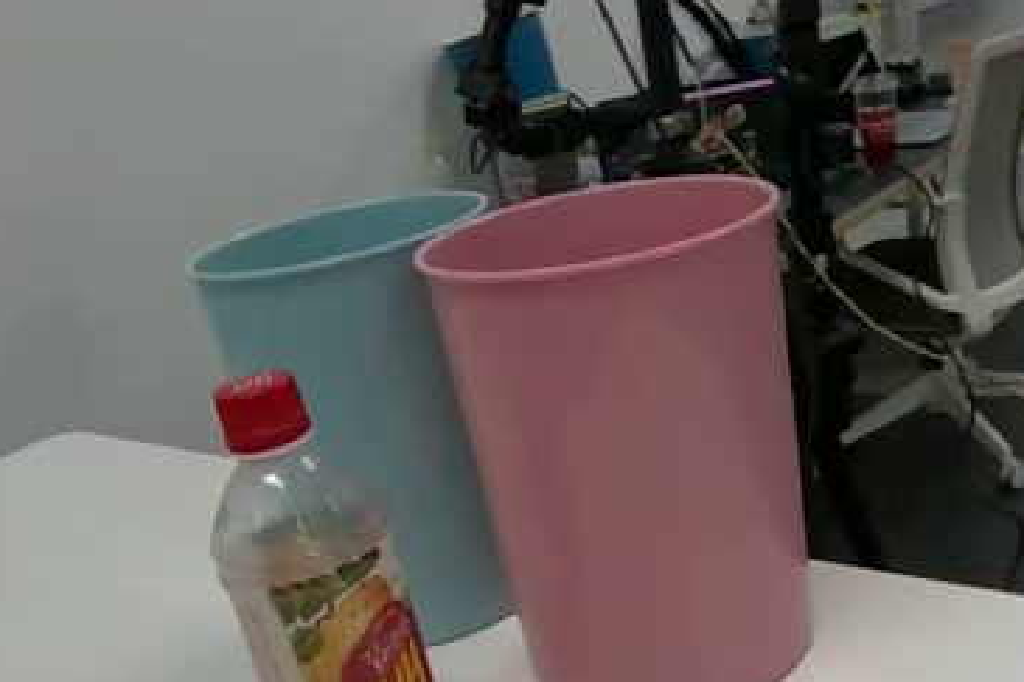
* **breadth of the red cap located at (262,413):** 29 mm.
